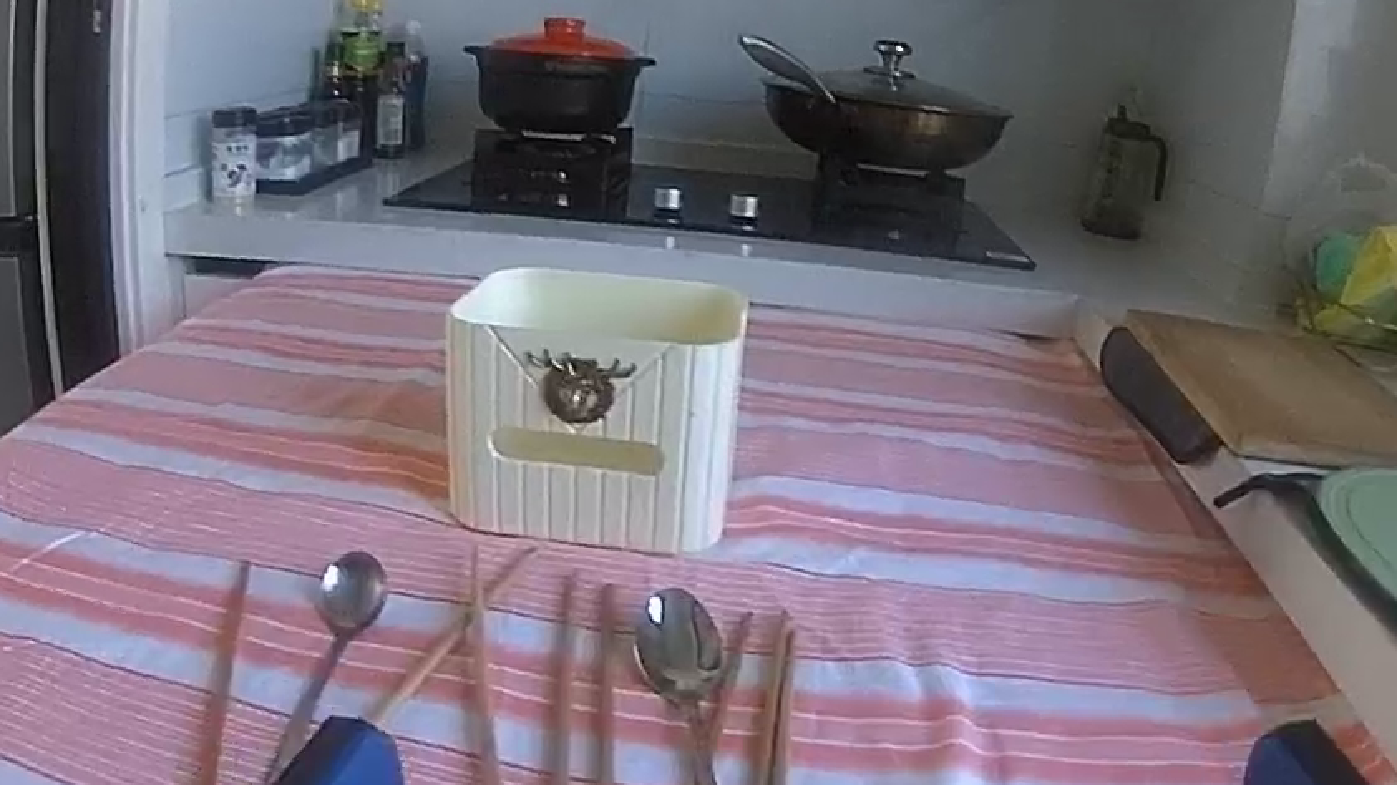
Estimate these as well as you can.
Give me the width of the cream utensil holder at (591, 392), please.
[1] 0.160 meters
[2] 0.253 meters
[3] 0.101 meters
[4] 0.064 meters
1
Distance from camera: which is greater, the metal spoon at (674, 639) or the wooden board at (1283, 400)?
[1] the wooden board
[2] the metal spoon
1
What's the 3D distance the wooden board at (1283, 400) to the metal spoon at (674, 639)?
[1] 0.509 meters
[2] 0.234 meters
1
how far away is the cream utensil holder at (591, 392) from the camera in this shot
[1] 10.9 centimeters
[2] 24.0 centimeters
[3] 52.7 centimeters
3
